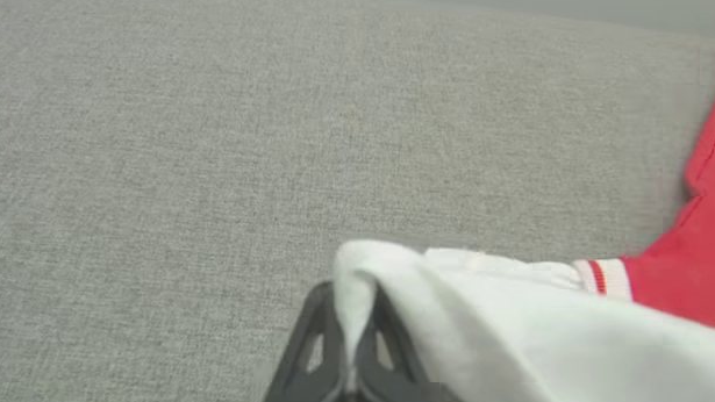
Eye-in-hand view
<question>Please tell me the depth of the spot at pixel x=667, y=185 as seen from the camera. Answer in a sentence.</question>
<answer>The spot at pixel x=667, y=185 lies at roughly 24 centimetres from the camera.</answer>
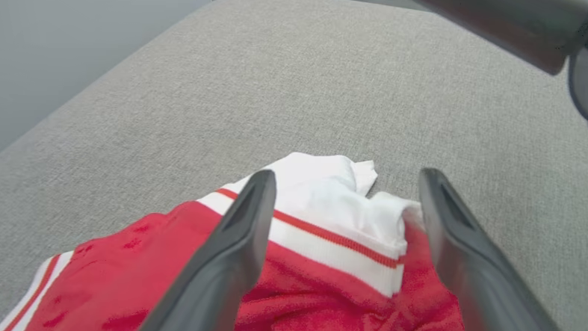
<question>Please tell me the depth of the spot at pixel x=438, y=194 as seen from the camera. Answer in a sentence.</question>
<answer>The spot at pixel x=438, y=194 lies at roughly 9 centimetres from the camera.</answer>
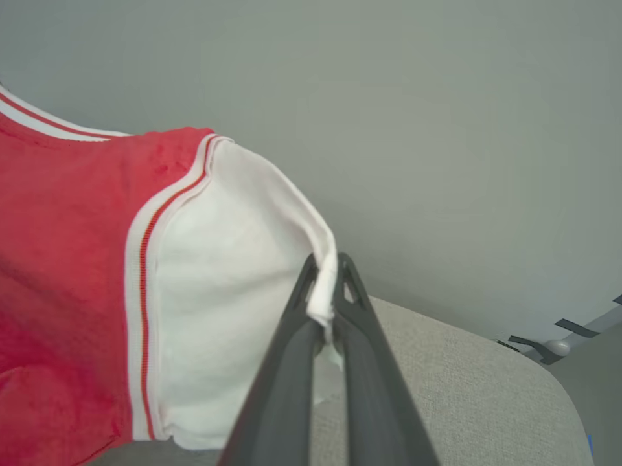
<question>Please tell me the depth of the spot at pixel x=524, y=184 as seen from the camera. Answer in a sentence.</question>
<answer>The spot at pixel x=524, y=184 lies at roughly 37 centimetres from the camera.</answer>
